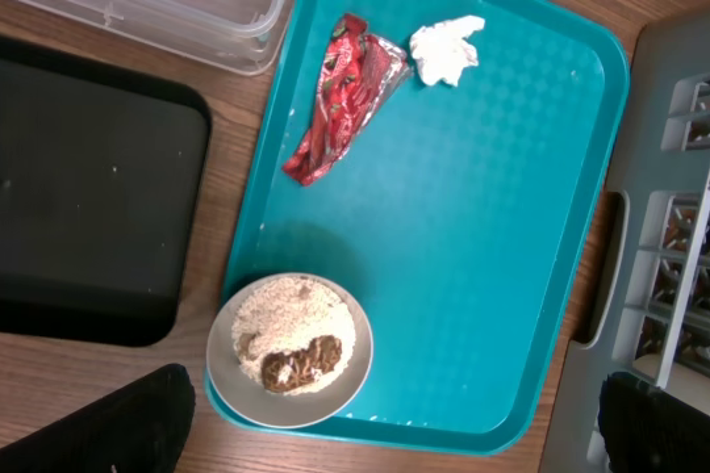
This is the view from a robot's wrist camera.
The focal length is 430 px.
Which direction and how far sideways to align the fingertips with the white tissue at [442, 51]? right by 3.5 cm
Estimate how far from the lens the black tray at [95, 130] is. 30.8 cm
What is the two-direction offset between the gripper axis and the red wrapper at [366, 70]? left by 2.5 cm, then up by 4.3 cm
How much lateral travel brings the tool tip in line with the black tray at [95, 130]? left by 22.1 cm
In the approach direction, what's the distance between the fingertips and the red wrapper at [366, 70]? 28.1 cm
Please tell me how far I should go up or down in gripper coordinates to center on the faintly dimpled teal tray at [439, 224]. down by 8.5 cm
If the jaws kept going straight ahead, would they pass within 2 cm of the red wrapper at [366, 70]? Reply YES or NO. NO
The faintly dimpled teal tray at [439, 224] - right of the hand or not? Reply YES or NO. YES
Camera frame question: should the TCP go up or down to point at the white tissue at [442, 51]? up
